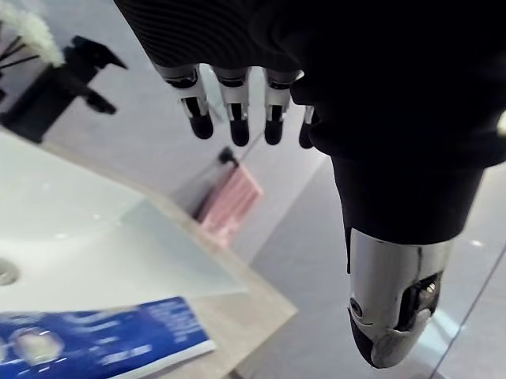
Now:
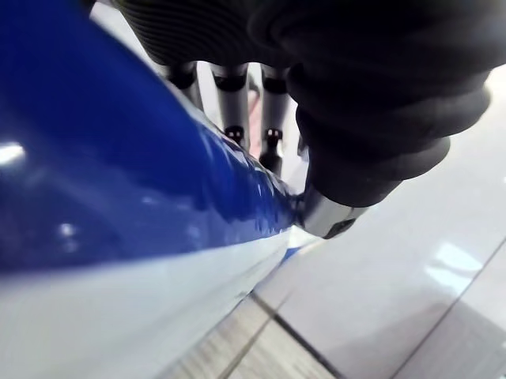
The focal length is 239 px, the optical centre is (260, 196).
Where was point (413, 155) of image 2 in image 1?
on the gripper
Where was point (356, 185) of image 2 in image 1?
on the gripper
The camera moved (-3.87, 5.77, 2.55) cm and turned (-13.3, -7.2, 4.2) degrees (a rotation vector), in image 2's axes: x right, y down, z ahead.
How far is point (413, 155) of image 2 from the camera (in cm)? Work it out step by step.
In image 1: it moves with the camera, so can't triangulate
Depth by eye ~ 7.1 cm
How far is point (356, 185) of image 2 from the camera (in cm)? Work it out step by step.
In image 1: it moves with the camera, so can't triangulate
Depth by eye ~ 9.0 cm
